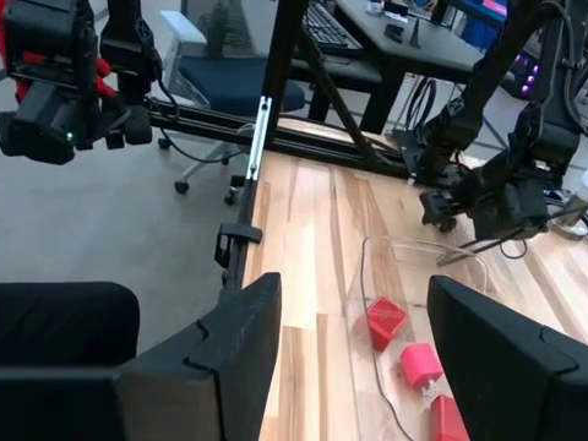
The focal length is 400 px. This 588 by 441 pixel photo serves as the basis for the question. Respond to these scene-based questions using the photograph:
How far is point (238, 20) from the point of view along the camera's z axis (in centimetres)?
187.4

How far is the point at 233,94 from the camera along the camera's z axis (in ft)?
5.473

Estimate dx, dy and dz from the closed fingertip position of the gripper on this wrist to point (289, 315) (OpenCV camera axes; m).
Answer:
(-0.023, 0.101, 0.396)

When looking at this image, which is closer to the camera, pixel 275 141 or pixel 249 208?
pixel 249 208

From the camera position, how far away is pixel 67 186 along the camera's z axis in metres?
1.921

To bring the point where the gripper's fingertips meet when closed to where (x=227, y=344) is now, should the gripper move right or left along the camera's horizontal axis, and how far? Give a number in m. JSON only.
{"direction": "left", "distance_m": 0.029}

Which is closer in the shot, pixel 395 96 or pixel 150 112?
pixel 150 112

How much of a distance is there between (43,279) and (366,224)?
1.345 metres

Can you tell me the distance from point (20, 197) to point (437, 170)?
1.790 m

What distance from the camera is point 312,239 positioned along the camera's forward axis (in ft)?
2.056

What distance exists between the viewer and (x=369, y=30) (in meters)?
1.207

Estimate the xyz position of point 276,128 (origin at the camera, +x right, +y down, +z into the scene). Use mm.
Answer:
(-33, -180, 779)

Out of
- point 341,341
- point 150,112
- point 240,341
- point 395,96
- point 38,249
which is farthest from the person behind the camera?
point 38,249

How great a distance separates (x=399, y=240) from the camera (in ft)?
2.205

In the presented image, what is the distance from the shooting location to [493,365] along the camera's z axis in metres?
0.072

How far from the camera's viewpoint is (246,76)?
6.030 ft

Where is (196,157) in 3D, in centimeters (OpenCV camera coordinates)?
(-54.5, -35.6, 228.6)

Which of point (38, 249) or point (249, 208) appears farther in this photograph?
point (38, 249)

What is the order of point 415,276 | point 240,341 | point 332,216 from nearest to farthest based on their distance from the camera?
point 240,341 < point 415,276 < point 332,216

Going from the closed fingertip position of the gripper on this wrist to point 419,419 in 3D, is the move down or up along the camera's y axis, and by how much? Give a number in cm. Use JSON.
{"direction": "down", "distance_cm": 20.2}

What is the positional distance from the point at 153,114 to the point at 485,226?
0.634 meters

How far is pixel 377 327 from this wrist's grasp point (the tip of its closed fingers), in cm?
39.3

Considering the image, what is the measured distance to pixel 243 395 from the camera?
0.072 metres

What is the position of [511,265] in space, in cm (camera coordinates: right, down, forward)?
(39.1, 8.0, 68.6)

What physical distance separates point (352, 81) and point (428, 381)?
0.902 metres

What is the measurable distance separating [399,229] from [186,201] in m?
1.498

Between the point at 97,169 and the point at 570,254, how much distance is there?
204.2 cm
